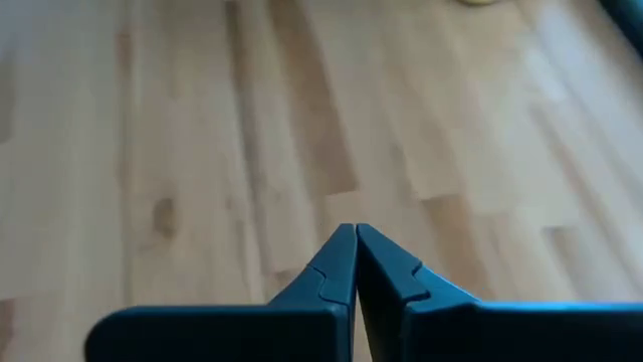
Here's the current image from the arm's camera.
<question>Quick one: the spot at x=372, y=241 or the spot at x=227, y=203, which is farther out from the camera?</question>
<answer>The spot at x=227, y=203 lies farther out.</answer>
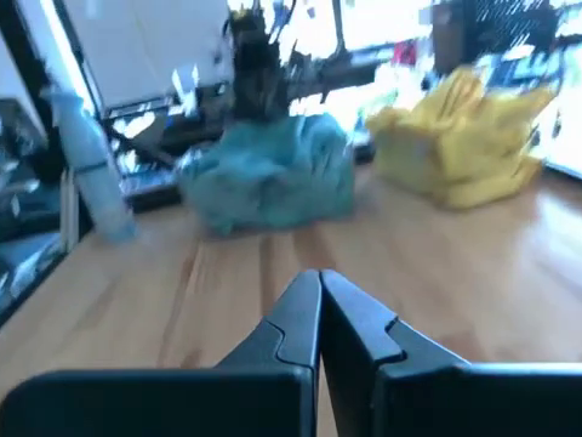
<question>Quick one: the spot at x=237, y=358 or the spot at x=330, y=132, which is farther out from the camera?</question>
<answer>The spot at x=330, y=132 lies farther out.</answer>
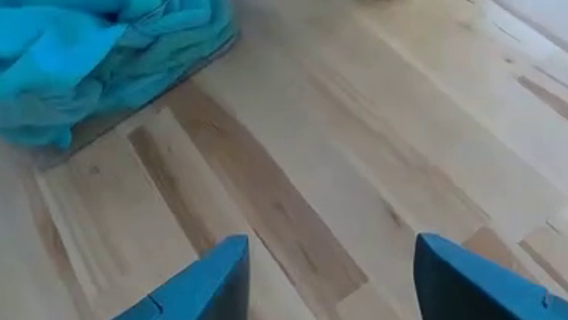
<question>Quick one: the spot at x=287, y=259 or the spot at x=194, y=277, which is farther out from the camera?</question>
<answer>The spot at x=287, y=259 lies farther out.</answer>
